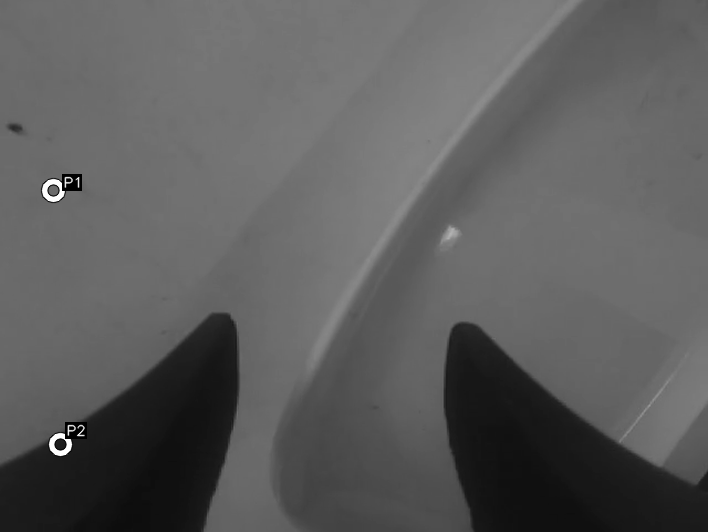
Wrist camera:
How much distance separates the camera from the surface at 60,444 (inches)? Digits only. 3.0
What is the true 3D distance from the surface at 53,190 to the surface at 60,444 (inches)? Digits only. 2.9
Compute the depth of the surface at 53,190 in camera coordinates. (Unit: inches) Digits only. 5.1
